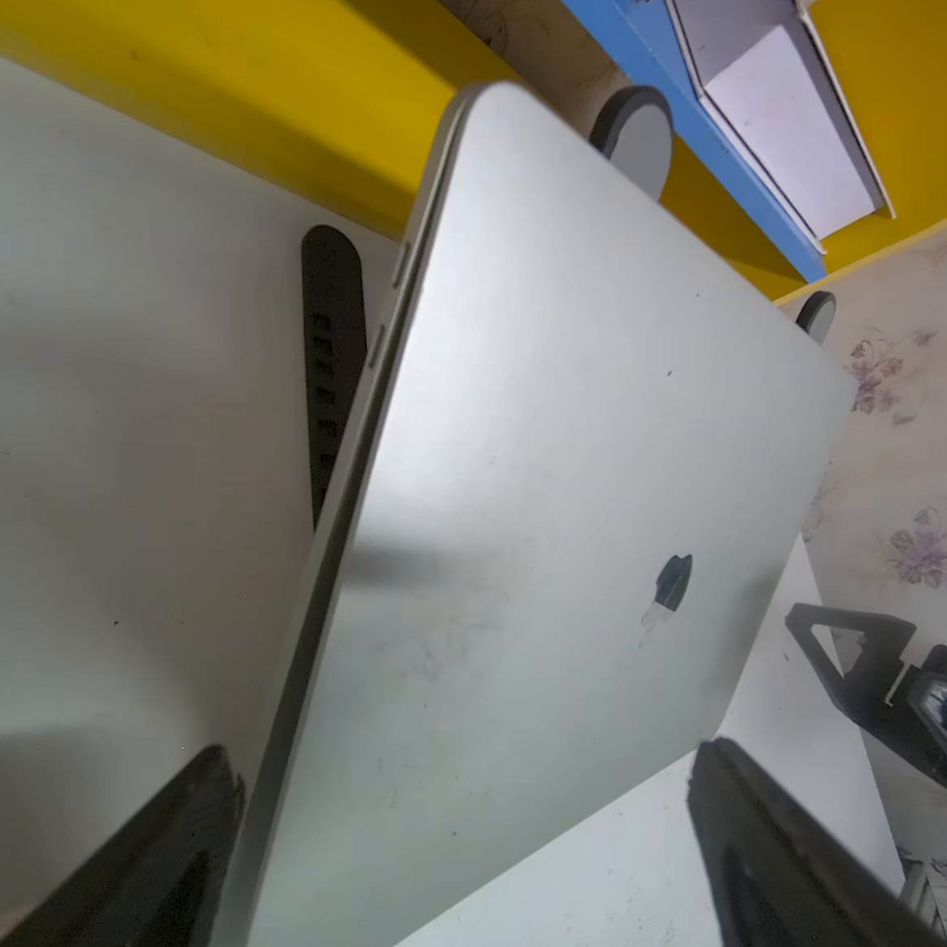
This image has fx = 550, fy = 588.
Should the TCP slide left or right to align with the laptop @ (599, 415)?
right
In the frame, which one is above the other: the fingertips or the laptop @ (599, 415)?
the laptop @ (599, 415)
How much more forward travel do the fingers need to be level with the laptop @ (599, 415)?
0.073 m
